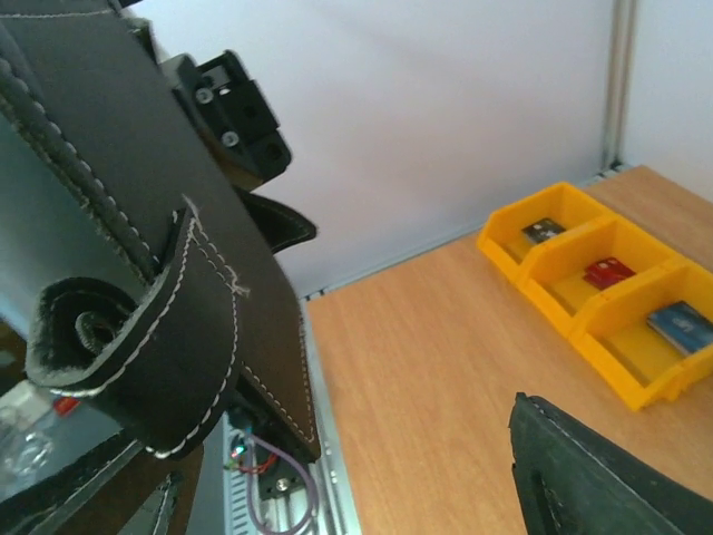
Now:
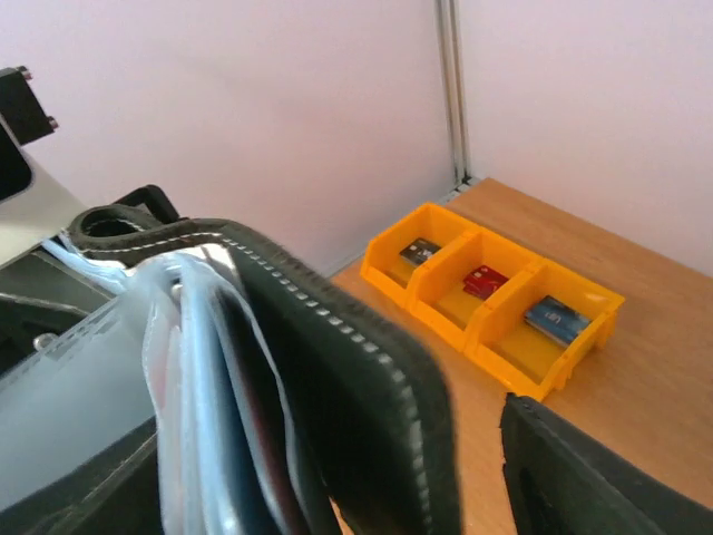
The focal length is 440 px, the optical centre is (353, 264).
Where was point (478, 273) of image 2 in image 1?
[604, 264]
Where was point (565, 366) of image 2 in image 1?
[679, 375]
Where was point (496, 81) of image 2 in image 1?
[674, 55]
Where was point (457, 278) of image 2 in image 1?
[579, 264]
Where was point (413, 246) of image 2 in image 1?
[538, 225]
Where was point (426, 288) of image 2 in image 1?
[541, 267]
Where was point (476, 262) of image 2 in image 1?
[604, 252]
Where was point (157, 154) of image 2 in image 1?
[308, 101]
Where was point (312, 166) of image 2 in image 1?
[448, 130]
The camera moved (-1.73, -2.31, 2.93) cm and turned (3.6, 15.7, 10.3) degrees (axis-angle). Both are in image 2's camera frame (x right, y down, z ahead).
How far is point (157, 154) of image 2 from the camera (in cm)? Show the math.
Same point in image 1: (308, 101)
Lens distortion: small
With the camera's turn undone = (308, 101) rotated by (-3.6, -15.7, -10.3) degrees = (154, 143)
Disparity in y = 143 - 154 = -11 px
Pixels from centre = 143 - 264 = -121 px
Depth = (focal length × move down - pixels from centre × move ahead) / disparity = (440 × (-2.31) - (-121) × 2.93) / (-11) = (-1016.4 - (-354.53)) / (-11) = -661.87 / (-11) = 60.2 cm
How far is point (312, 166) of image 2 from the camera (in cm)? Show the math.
Same point in image 1: (448, 130)
Lens distortion: small
With the camera's turn undone = (448, 130) rotated by (-3.6, -15.7, -10.3) degrees = (304, 158)
Disparity in x = 304 - 312 = -8 px, too small to triangulate
Depth by eye ≈ 77.0 cm
